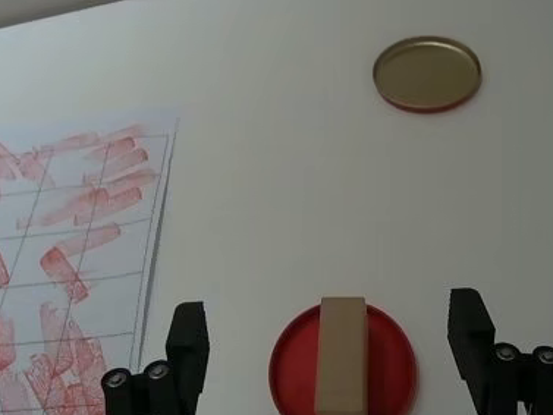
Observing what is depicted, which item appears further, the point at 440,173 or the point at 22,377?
the point at 440,173

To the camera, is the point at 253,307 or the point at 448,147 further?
the point at 448,147

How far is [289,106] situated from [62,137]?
5.96 inches

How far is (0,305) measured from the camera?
0.322 m

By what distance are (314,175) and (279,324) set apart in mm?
91

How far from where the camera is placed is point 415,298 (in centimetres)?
28.1

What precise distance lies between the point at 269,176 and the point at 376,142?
66 millimetres

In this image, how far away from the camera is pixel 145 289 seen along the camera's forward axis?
0.312 metres

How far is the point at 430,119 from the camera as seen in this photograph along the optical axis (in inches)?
13.48

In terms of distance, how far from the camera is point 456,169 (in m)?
0.319

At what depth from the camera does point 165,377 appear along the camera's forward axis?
5.85 inches

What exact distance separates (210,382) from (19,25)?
0.348 meters

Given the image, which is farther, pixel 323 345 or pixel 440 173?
pixel 440 173

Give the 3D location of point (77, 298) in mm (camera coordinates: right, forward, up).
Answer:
(-105, 316, -48)

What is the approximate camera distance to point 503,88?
1.133ft

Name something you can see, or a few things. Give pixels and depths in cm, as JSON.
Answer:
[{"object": "stamp", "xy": [342, 358], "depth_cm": 22.9}]

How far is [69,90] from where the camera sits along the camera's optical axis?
0.411m

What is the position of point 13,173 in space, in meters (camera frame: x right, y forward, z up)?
(-0.166, 0.375, 0.022)
